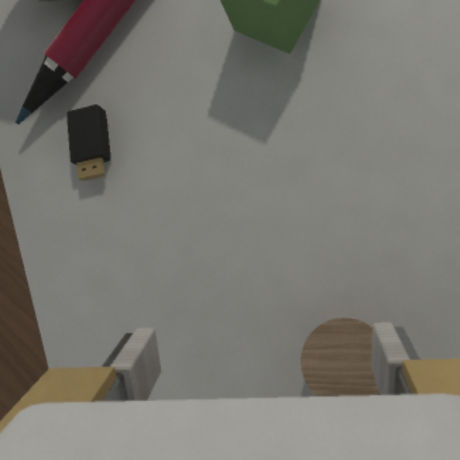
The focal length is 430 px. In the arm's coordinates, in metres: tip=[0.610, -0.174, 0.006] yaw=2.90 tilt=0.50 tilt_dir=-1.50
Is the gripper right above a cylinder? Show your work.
Cylinder: at (339, 359)
Going straight down, the gripper lands at: (290, 340)
Gap right in the picture ≈ 0.024 m
Gap up in the picture ≈ -0.005 m
Picture right, in the arm's axes = (cos(yaw), sin(yaw)) = (cos(2.90), sin(2.90)) = (-0.971, 0.239)
Picture up, in the arm's axes = (-sin(yaw), cos(yaw)) = (-0.239, -0.971)
Move = gap right × picture right + gap up × picture up = 0.024 × (-0.971, 0.239) + (-0.005) × (-0.239, -0.971) = (-0.022, 0.011) m
New position = tip + move = (0.610, -0.174) + (-0.022, 0.011) = (0.588, -0.163) m
Distance to move = √((-0.022)² + 0.011²) = 0.025 m
Lined up (within 0.02 m)? 0.025 ≥ 0.02, so no
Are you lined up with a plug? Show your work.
Plug: at (89, 141)
Going straight down, the gripper lands at: (290, 340)
Gap right in the picture ≈ -0.103 m
Gap up in the picture ≈ 0.105 m
Picture right, in the arm's axes = (cos(yaw), sin(yaw)) = (cos(2.90), sin(2.90)) = (-0.971, 0.239)
Picture up, in the arm's axes = (-sin(yaw), cos(yaw)) = (-0.239, -0.971)
Move = gap right × picture right + gap up × picture up = -0.103 × (-0.971, 0.239) + 0.105 × (-0.239, -0.971) = (0.075, -0.127) m
New position = tip + move = (0.610, -0.174) + (0.075, -0.127) = (0.685, -0.301) m
Distance to move = √(0.075² + (-0.127)²) = 0.147 m
Lined up (within 0.02 m)? 0.147 ≥ 0.02, so no
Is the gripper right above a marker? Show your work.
Marker: at (93, 21)
Going straight down, the gripper lands at: (290, 340)
Gap right in the picture ≈ -0.098 m
Gap up in the picture ≈ 0.168 m
Picture right, in the arm's axes = (cos(yaw), sin(yaw)) = (cos(2.90), sin(2.90)) = (-0.971, 0.239)
Picture up, in the arm's axes = (-sin(yaw), cos(yaw)) = (-0.239, -0.971)
Move = gap right × picture right + gap up × picture up = -0.098 × (-0.971, 0.239) + 0.168 × (-0.239, -0.971) = (0.055, -0.187) m
New position = tip + move = (0.610, -0.174) + (0.055, -0.187) = (0.665, -0.361) m
Distance to move = √(0.055² + (-0.187)²) = 0.195 m
Lined up (within 0.02 m)? 0.195 ≥ 0.02, so no
